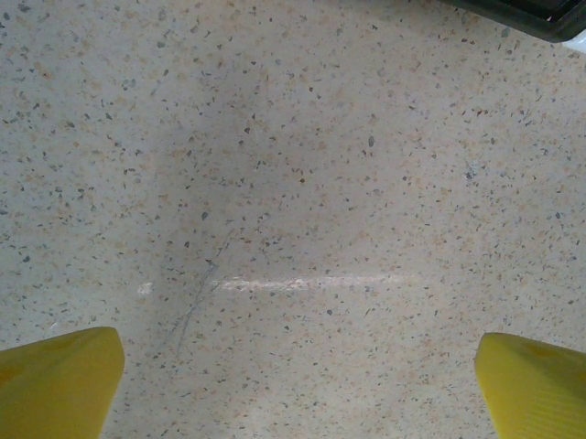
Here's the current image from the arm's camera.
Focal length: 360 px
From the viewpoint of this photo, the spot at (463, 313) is 9.4 inches away.
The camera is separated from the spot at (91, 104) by 6.3 inches.
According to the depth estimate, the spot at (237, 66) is 6.4 inches from the camera.
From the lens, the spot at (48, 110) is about 6.2 inches away.
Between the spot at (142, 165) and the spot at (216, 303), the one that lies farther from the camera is the spot at (216, 303).
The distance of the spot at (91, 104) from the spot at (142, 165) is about 1.3 inches.
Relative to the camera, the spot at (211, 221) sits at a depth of 7.4 inches.
